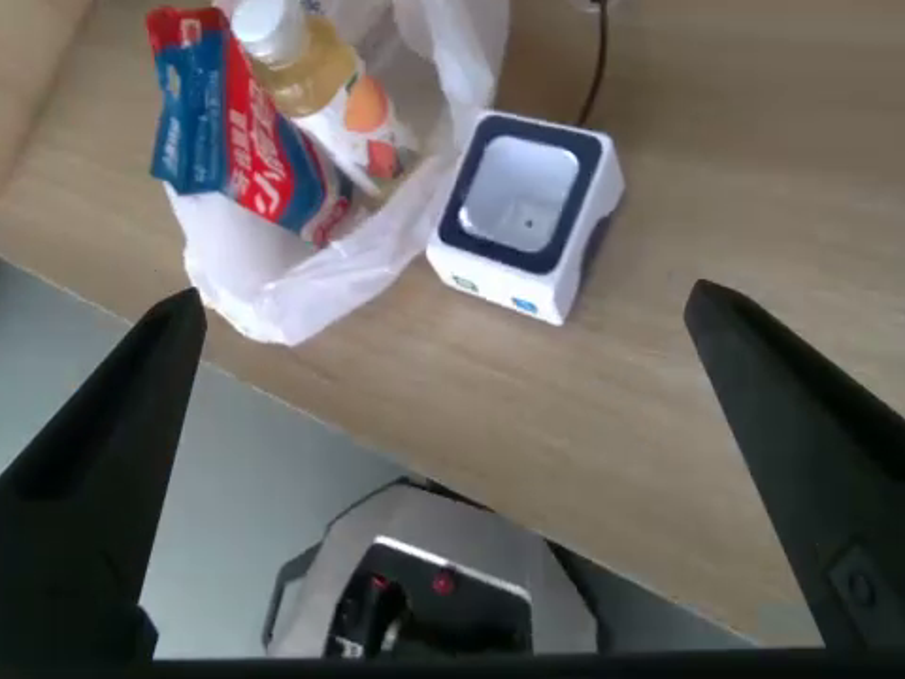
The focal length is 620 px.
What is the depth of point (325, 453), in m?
1.253
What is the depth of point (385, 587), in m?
1.013
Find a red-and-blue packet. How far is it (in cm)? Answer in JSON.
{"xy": [230, 149], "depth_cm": 40.7}
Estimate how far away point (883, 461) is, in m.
0.077
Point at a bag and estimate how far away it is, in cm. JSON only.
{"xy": [279, 285], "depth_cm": 42.0}
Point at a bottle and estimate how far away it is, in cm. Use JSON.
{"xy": [310, 68], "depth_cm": 37.6}
